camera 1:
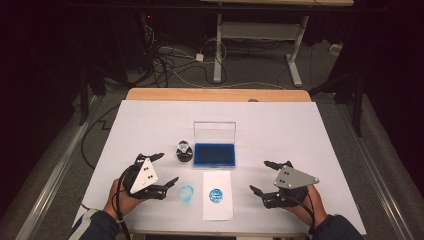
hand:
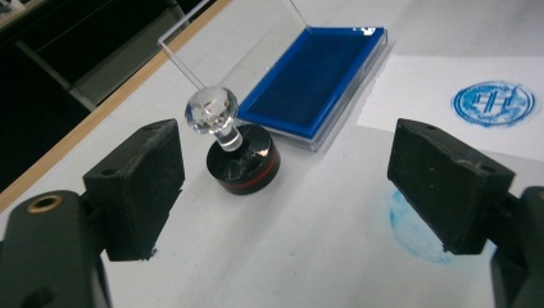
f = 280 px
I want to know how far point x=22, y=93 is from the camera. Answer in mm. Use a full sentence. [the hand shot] Relative to the camera, point x=22, y=93 sits at a depth of 1277 mm.
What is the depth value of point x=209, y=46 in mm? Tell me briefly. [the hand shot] The range from the camera to point x=209, y=46 is 391 mm.
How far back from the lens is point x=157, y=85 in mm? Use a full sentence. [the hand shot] The distance from the camera to point x=157, y=85 comes out to 375 mm.
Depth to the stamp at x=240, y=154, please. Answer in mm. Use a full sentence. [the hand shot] The distance between the lens and the stamp at x=240, y=154 is 199 mm.
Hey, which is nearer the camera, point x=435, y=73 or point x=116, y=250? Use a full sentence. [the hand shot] In the depth comparison of point x=435, y=73 and point x=116, y=250, the closer one is point x=116, y=250.
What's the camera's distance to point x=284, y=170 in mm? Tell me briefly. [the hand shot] The camera is separated from point x=284, y=170 by 211 mm.
